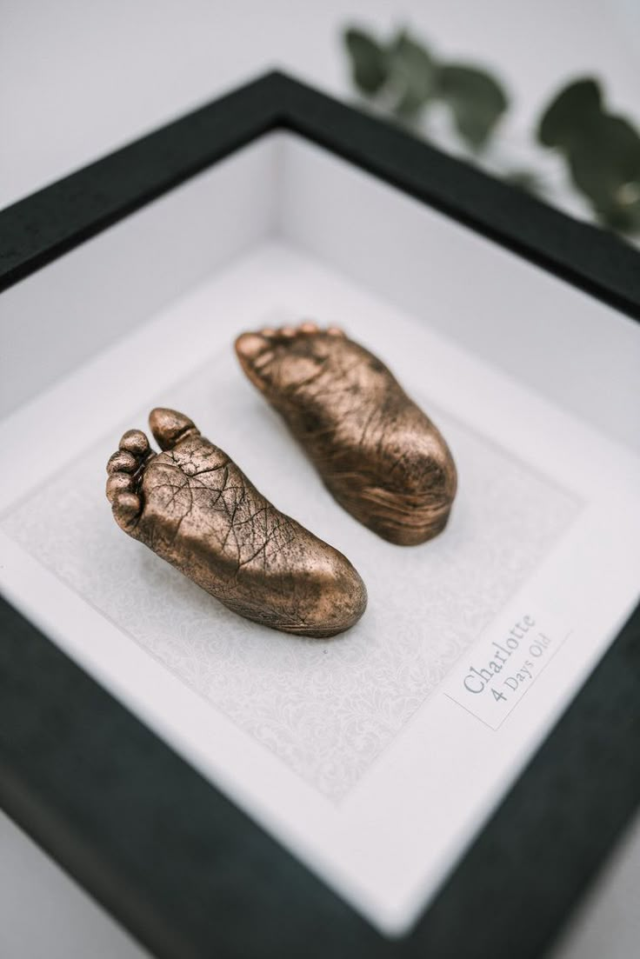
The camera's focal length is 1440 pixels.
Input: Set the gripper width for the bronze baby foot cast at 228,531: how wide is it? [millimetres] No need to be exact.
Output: 28 millimeters
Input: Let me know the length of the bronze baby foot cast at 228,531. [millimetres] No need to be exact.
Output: 76 millimeters
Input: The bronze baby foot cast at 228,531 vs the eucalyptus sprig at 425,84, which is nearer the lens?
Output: The bronze baby foot cast
